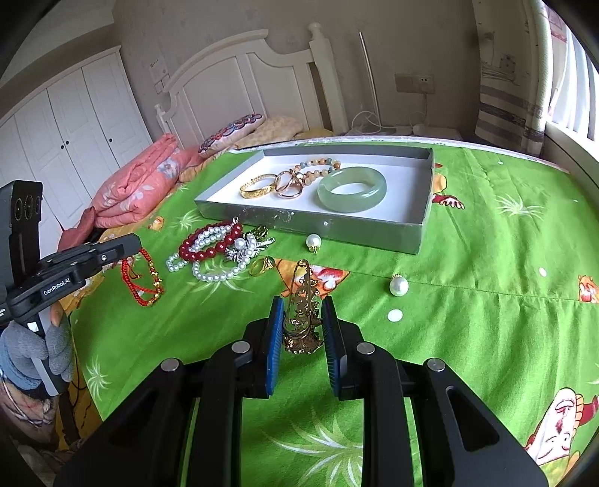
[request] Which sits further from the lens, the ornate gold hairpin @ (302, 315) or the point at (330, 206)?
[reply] Probably the point at (330, 206).
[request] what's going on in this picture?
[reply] A gripper's two jaws are around an ornate metal piece on a green patterned cloth, with beads, loose pearls and a tray of bangles nearby and another hand-held gripper at the left.
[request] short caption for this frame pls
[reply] Jewelry sorting on a bed
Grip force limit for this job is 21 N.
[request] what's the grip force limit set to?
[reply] The grip force limit is 21 N.
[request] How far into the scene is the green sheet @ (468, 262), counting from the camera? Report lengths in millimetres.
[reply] Maybe 149 mm.
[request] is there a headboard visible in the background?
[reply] Yes, a white one.
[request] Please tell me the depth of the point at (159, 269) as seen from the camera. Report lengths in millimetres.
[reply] Its depth is about 256 mm.
